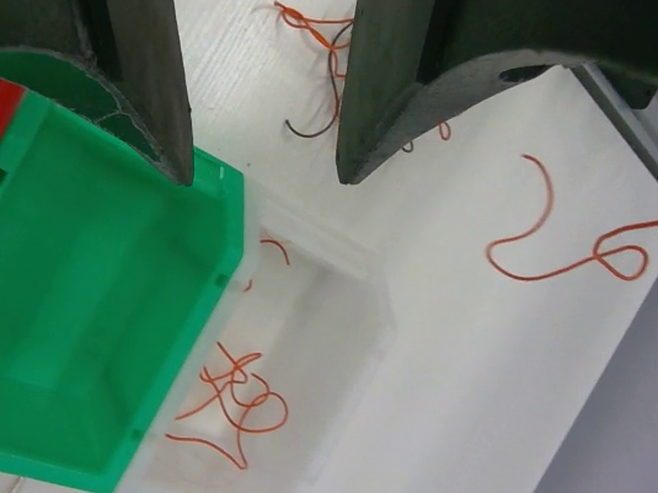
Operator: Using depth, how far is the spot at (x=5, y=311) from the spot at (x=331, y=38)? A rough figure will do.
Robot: approx 26 centimeters
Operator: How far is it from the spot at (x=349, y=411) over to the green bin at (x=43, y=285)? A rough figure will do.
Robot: I'd say 20 centimeters.
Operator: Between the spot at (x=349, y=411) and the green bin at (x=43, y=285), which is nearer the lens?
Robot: The green bin at (x=43, y=285) is closer.
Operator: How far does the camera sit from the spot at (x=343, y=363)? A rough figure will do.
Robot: 34 centimeters.
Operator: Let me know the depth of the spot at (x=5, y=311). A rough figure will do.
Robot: Somewhere near 28 centimeters.
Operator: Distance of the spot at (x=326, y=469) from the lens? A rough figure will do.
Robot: Estimated at 44 centimeters.
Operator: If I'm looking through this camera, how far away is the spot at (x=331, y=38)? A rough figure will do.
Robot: Estimated at 35 centimeters.
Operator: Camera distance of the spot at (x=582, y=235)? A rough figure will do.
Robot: Its depth is about 54 centimeters.
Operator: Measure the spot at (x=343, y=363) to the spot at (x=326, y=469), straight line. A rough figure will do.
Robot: Looks like 15 centimeters.
